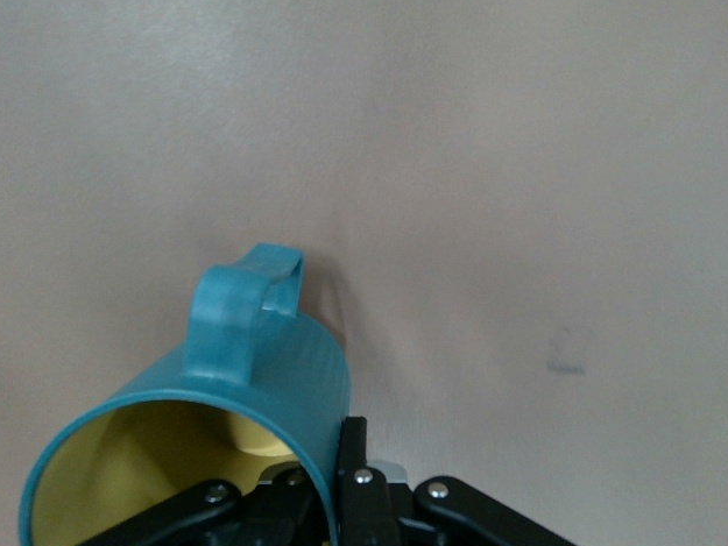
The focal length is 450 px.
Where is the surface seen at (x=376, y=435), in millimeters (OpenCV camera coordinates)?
(6, 83, 227)

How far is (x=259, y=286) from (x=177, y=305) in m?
0.11

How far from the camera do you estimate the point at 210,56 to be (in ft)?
0.61

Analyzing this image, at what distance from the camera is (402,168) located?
0.648ft

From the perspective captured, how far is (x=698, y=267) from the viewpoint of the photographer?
0.692 ft

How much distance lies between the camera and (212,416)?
198 millimetres

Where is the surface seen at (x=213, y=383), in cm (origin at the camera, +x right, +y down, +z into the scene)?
(-3.8, 2.8, 11.4)

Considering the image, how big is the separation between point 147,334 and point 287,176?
100 mm

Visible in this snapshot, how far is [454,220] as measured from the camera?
203mm

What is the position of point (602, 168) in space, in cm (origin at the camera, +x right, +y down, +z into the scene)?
(10.7, -4.7, 19.9)

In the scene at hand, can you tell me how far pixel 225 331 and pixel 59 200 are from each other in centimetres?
13.8

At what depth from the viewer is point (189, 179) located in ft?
0.65

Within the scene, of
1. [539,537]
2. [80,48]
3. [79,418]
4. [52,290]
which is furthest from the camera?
[52,290]

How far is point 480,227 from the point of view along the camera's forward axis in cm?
20.4

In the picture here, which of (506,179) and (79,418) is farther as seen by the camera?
(506,179)

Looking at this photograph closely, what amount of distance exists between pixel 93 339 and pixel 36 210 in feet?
0.21

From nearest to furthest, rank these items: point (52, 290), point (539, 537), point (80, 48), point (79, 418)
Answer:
point (539, 537) → point (79, 418) → point (80, 48) → point (52, 290)

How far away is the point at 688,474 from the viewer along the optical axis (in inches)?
9.39

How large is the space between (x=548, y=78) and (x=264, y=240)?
0.463ft

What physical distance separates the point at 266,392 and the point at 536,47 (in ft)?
0.57

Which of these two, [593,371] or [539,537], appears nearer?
[539,537]

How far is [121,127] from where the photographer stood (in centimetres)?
19.3

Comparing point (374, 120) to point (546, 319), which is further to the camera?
point (546, 319)
